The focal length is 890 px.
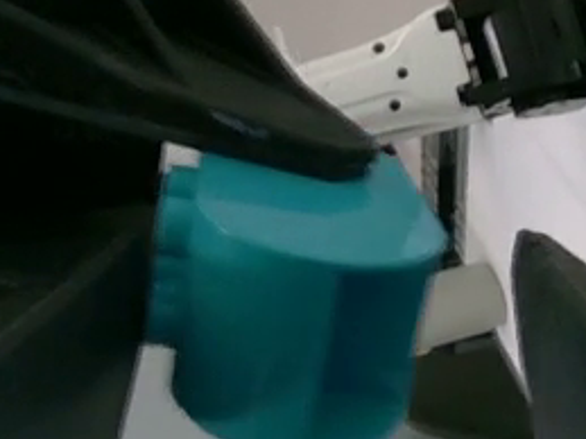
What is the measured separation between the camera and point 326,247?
0.125 metres

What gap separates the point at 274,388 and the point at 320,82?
1.353 feet

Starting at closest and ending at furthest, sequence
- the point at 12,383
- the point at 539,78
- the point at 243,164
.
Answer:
1. the point at 12,383
2. the point at 243,164
3. the point at 539,78

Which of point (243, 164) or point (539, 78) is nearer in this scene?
point (243, 164)

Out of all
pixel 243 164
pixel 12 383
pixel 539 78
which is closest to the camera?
pixel 12 383

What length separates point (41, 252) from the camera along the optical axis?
180 mm

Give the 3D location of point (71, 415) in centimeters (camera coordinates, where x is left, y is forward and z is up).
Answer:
(2.7, 11.5, -2.4)

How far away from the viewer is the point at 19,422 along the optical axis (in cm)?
9.9

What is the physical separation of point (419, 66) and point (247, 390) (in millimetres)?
401

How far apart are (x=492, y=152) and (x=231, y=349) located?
0.851 m

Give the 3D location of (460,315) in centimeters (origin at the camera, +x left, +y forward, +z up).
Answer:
(-19.2, 101.8, -10.9)

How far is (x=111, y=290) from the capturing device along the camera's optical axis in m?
0.132

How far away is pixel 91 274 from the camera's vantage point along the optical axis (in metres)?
0.123

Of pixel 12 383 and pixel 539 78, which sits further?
pixel 539 78

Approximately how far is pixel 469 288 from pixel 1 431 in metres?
0.958

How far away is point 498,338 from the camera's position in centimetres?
107.7

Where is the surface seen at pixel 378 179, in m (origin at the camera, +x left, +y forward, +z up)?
(-0.015, 0.153, 0.007)

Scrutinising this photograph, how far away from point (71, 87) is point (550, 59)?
38.8cm

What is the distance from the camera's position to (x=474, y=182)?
40.61 inches

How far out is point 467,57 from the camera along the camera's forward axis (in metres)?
0.500

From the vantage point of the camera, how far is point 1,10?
158 millimetres

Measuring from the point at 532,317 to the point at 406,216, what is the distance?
0.082 feet
